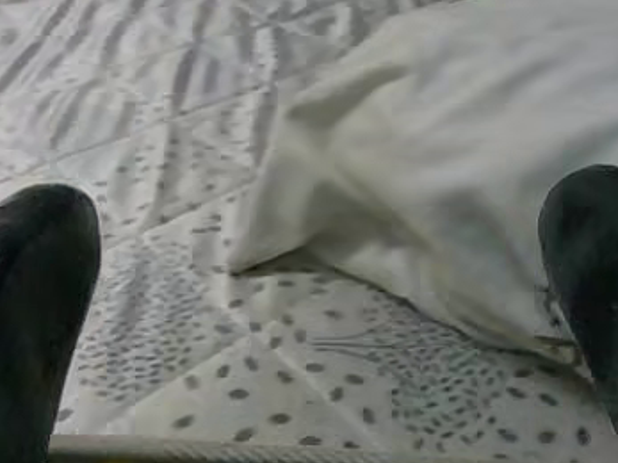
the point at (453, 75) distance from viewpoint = 34.4 cm
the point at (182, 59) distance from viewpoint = 61.7 cm
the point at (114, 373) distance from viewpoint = 34.3 cm
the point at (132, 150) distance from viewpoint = 49.7 cm
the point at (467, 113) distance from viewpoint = 33.1 cm
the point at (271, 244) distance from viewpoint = 39.2 cm
